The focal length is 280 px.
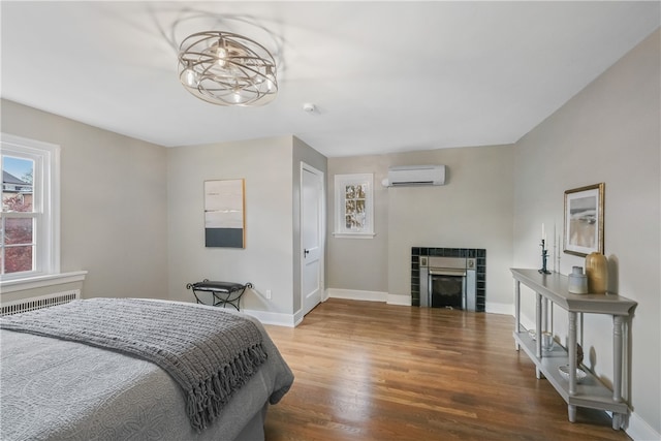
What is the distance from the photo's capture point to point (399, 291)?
14.4 feet

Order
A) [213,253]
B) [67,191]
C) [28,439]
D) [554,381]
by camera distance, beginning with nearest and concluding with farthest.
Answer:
[28,439], [554,381], [67,191], [213,253]

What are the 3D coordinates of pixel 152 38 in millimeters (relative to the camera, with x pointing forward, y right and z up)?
(1631, -1027, 1048)

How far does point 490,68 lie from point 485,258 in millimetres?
2845

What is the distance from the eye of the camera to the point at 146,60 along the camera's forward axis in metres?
1.85

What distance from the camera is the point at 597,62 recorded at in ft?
6.15

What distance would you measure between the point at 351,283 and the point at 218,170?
2680 mm

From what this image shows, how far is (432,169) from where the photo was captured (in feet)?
13.4

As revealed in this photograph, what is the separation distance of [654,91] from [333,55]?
72.6 inches

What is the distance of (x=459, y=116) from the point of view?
287 cm

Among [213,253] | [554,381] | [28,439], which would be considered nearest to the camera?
[28,439]

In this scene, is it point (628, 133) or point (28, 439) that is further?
point (628, 133)

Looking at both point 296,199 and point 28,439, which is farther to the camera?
point 296,199

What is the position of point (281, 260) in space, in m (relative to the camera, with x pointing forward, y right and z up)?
(3.53, -0.61, -0.50)

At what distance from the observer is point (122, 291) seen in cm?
344

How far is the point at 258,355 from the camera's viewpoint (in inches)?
63.4

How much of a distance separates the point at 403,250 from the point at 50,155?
4341 millimetres

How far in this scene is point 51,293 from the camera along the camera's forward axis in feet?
9.03

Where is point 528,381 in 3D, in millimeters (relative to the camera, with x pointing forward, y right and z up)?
(2287, 1599, -1303)

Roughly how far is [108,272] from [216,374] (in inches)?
112

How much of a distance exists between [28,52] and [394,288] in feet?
14.6

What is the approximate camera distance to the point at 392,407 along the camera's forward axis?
6.52 feet

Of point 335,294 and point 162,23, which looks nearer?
point 162,23
